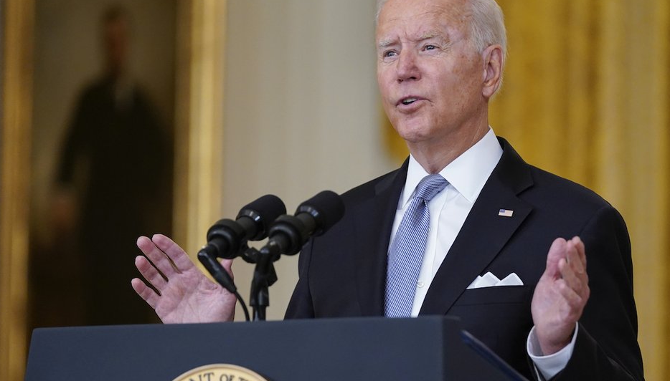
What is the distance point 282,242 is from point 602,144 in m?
7.00

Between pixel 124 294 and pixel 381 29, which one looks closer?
pixel 381 29

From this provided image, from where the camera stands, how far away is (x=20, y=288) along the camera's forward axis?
363 inches

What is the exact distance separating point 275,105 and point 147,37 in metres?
1.30

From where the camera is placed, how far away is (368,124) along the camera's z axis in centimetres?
1248

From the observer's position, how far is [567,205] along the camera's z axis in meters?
5.35

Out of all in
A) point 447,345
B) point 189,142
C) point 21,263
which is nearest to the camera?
point 447,345

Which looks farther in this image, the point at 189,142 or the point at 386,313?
the point at 189,142

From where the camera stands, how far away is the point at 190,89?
11.3 m

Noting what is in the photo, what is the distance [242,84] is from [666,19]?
254 cm

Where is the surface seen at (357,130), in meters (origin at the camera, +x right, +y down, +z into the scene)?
(0.14, -0.36, 12.41)

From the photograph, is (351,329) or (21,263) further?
(21,263)

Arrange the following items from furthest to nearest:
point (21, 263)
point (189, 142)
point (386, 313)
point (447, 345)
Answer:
point (189, 142), point (21, 263), point (386, 313), point (447, 345)

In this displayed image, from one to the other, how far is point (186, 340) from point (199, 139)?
7.52 metres

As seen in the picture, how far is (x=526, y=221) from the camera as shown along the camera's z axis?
17.6 feet

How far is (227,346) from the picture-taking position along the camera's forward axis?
3645mm

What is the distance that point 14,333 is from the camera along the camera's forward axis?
9.18m

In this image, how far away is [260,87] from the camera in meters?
11.9

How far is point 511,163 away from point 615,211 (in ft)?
1.58

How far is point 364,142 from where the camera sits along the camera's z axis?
12445 millimetres

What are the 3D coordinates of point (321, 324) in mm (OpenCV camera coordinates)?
(-23, 229, 3522)

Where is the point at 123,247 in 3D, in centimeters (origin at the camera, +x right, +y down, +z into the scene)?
(-106, 29, 1033)

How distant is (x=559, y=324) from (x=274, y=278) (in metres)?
0.58
